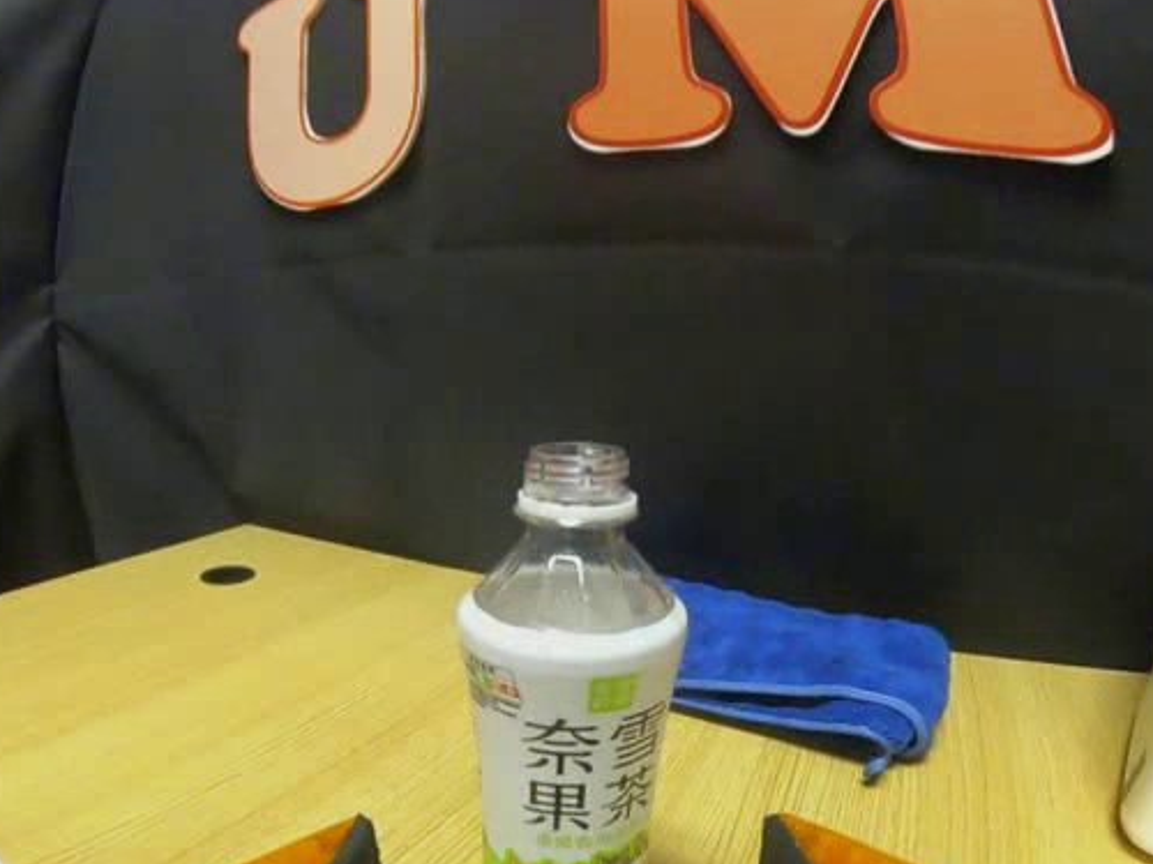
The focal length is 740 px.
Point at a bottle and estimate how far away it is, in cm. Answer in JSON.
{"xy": [570, 620], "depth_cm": 15.4}
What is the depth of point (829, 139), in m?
0.362
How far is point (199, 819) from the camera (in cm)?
30.0
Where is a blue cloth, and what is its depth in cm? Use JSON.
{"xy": [787, 667], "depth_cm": 39.0}
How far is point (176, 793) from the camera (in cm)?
31.8
